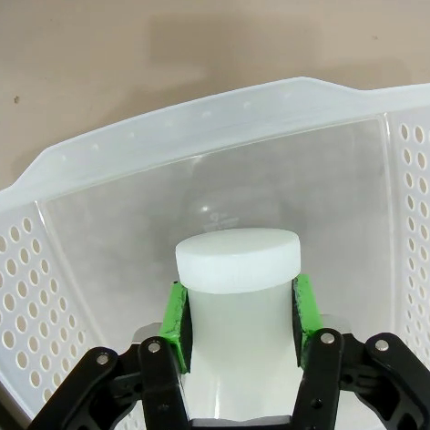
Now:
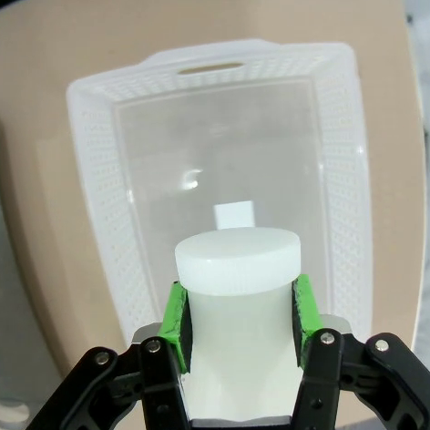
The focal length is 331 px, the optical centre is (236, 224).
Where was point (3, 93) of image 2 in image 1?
out of view
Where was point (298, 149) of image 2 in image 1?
[360, 240]
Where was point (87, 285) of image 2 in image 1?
hidden
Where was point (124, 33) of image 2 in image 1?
[28, 62]
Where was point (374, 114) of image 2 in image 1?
out of view
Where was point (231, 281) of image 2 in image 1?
moved
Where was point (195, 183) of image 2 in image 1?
hidden
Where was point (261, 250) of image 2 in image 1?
moved
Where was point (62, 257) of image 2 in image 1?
hidden
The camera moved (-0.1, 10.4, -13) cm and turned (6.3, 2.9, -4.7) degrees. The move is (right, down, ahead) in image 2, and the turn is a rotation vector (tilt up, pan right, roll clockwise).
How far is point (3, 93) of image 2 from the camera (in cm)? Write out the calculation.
Same point in image 1: out of view, so can't triangulate
Estimated depth ≈ 26.5 cm
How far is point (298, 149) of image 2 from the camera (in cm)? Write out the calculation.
Same point in image 1: (360, 240)
Lens distortion: too large to triangulate
Estimated depth ≈ 30.5 cm
